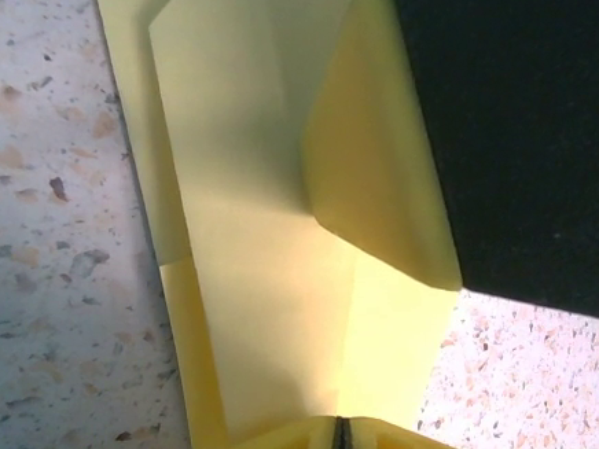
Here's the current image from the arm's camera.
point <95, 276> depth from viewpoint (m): 0.086
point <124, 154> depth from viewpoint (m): 0.090
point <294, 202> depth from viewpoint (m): 0.103
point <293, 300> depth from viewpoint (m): 0.102
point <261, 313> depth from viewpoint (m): 0.098
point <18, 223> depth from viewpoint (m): 0.081
